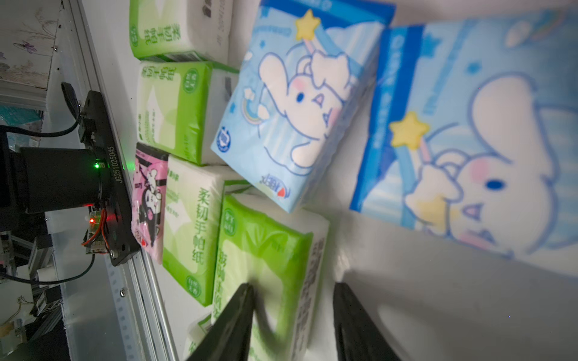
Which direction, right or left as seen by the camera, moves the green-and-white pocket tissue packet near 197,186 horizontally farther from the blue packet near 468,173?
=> Left
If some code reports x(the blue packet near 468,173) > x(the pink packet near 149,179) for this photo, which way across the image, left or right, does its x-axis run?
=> Right
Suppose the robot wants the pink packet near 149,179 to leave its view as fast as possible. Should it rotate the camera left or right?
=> Right
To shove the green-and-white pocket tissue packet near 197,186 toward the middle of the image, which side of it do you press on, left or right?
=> Left
